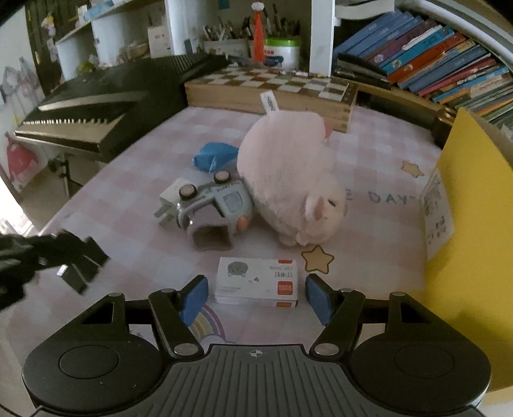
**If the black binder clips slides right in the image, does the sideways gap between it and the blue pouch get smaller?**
yes

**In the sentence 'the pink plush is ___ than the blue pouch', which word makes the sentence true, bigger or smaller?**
bigger

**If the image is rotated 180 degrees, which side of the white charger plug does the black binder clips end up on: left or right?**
right

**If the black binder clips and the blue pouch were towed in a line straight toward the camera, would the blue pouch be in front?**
no

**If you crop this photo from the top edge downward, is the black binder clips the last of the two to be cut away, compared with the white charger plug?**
yes

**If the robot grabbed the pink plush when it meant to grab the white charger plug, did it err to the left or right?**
right

